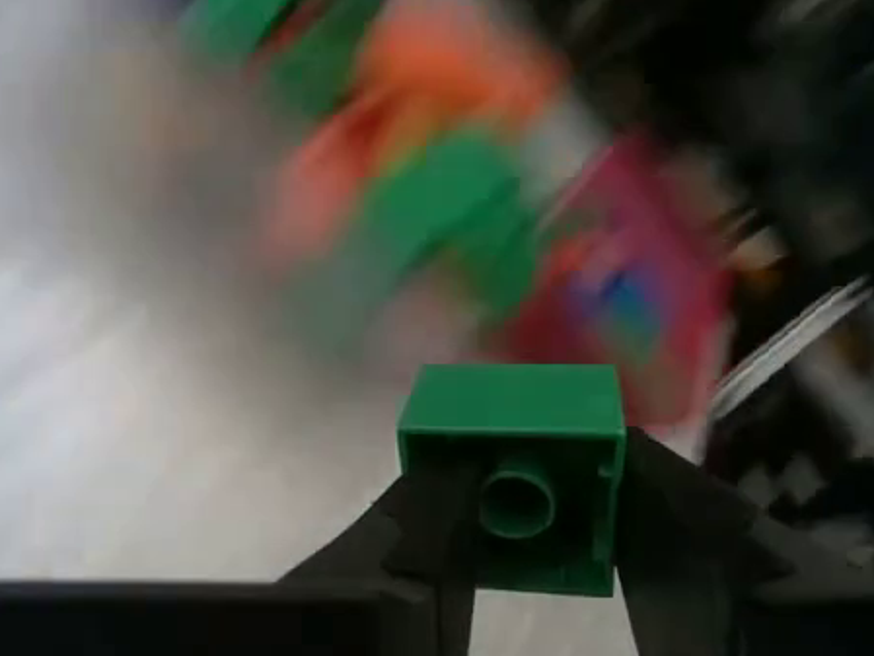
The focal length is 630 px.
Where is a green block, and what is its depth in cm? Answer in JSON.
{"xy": [528, 419], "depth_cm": 8.7}
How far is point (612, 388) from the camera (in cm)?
9.5
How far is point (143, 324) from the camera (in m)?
0.213
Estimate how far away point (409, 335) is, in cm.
29.9
